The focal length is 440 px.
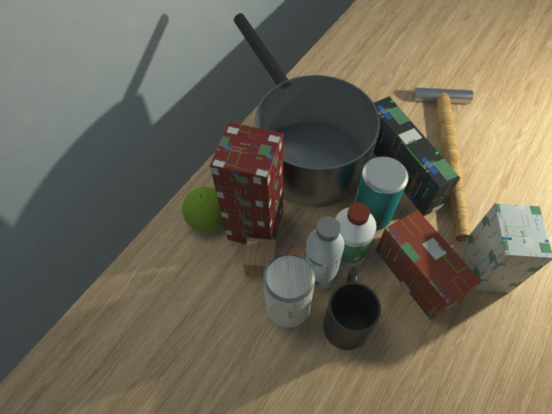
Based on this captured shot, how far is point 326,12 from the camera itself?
1.510 metres

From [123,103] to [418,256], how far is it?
643 mm

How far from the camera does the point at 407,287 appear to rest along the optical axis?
66.1 cm

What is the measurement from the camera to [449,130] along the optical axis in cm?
79.9

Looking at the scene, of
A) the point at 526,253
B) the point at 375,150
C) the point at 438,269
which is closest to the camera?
the point at 526,253

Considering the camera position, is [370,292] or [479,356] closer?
[370,292]

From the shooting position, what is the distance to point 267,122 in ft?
2.549

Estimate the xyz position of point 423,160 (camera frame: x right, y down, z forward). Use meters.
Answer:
(0.231, -0.073, 0.684)

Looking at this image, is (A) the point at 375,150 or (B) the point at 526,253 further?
(A) the point at 375,150

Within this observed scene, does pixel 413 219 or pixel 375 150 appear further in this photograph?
pixel 375 150

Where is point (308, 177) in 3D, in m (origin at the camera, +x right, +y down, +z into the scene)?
(0.049, -0.045, 0.669)

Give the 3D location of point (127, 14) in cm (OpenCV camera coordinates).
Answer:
(-26.7, -34.7, 78.7)

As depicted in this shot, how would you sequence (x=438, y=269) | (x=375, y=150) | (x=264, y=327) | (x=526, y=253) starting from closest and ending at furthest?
(x=526, y=253) → (x=438, y=269) → (x=264, y=327) → (x=375, y=150)

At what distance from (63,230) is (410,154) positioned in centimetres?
71.1

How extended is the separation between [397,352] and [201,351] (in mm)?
282

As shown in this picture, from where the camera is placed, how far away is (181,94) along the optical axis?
103.7 cm

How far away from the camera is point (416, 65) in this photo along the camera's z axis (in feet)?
3.029

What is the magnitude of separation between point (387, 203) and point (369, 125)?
0.167 meters

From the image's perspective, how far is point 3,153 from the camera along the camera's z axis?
0.708m

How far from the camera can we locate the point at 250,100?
4.418 ft

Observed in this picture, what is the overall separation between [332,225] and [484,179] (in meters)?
0.378

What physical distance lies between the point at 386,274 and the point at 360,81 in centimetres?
42.8

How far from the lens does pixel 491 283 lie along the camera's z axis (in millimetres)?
639
